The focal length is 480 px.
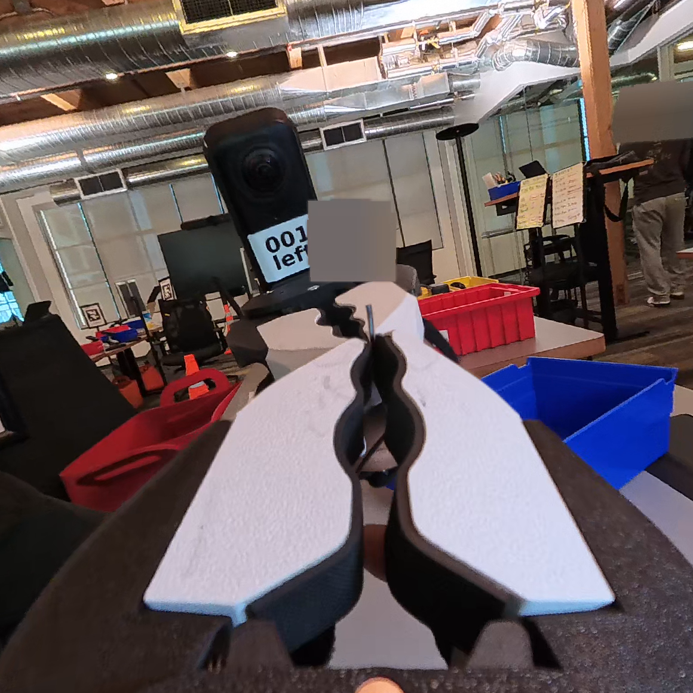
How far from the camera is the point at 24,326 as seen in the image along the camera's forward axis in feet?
3.86

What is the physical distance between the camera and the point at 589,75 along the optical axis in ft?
13.49

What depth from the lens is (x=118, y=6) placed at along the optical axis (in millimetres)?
3331

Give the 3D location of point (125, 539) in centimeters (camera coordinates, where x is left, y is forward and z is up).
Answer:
(3.3, 7.3, -2.9)

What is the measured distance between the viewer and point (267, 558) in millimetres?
68

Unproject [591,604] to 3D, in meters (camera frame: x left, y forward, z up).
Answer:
(-0.032, 0.059, -0.034)

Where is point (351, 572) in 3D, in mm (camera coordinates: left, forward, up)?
(-1, 71, -35)

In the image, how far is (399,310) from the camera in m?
0.17

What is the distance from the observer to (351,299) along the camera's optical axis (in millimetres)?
201

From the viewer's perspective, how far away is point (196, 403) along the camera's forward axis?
1244 mm

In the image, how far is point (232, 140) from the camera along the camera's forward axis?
0.23 m

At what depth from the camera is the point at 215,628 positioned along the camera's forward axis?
0.198 ft
